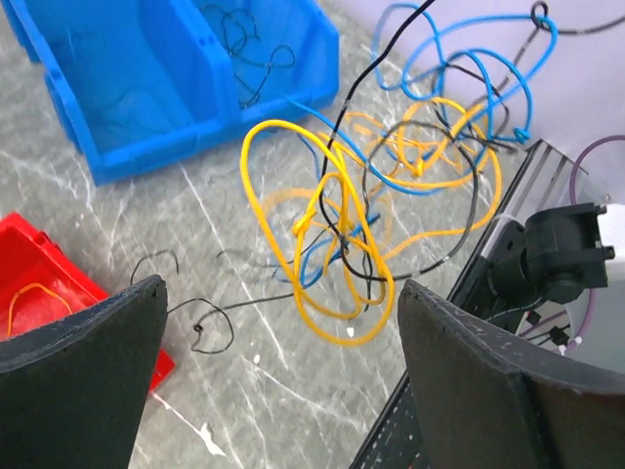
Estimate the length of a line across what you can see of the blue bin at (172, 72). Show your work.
Actual span: about 31.1 cm
Edge pixels: (49, 92), (336, 92)
Span in the image = 336 - 49 = 287 px
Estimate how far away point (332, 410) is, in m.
0.419
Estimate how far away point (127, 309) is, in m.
0.113
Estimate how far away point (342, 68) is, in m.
0.625
